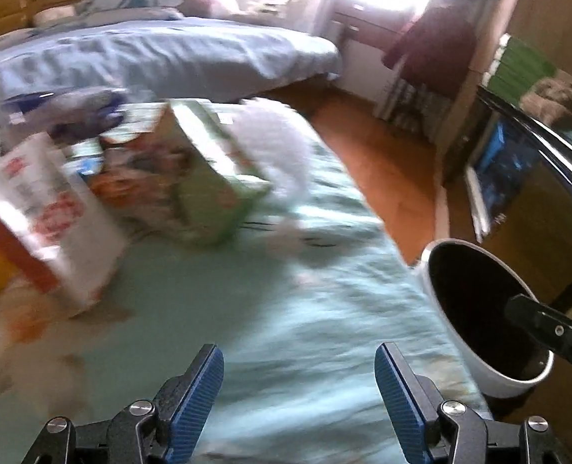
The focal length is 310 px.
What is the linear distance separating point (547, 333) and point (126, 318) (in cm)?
22.2

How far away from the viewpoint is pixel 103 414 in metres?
0.100

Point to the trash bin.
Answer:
(486,376)

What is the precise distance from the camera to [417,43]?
164.1 centimetres

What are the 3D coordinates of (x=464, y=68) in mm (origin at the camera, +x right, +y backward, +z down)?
(1154, -1598, -1137)

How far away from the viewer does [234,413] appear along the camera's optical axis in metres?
0.117

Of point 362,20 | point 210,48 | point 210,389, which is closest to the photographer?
point 210,389

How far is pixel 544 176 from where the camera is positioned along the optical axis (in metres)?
0.445

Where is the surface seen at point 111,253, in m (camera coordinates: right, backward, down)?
(-0.087, -0.136, 0.009)

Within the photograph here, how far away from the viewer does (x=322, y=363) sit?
0.484ft

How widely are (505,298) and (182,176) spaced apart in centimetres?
40.9

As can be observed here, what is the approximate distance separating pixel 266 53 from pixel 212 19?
112.1 cm

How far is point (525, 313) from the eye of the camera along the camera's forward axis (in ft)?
0.422

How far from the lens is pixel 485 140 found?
1.002 meters

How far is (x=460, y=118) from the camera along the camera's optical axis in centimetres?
163.0

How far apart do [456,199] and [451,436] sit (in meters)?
1.178

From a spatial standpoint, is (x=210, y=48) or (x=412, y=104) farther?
(x=412, y=104)

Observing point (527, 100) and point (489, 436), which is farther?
point (527, 100)
